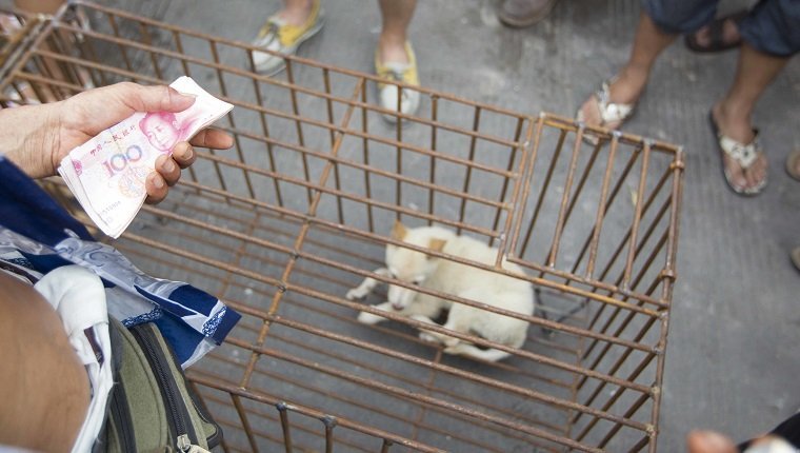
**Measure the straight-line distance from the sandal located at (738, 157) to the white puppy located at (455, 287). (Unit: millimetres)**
approx. 757 millimetres

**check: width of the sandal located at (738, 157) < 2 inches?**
nope

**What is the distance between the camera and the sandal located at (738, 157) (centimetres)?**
approx. 177.5 centimetres

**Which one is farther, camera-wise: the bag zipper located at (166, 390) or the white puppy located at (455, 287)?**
the white puppy

